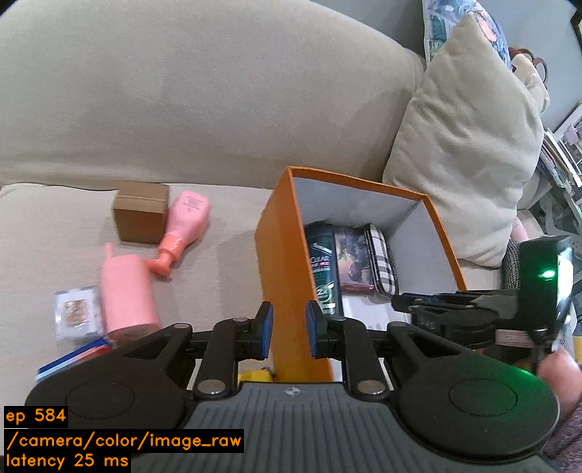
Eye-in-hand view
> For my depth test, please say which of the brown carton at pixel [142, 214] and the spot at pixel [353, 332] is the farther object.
The brown carton at pixel [142, 214]
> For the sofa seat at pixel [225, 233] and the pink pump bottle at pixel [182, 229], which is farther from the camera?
The sofa seat
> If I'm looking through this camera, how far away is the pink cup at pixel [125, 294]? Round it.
8 inches
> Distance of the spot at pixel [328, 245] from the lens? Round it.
12 inches
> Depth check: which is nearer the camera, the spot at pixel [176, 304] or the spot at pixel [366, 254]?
The spot at pixel [176, 304]
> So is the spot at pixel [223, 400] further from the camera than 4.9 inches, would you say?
Nope
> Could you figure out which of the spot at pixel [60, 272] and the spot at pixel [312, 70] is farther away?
The spot at pixel [312, 70]
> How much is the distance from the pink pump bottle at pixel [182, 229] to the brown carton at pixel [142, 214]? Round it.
2 inches
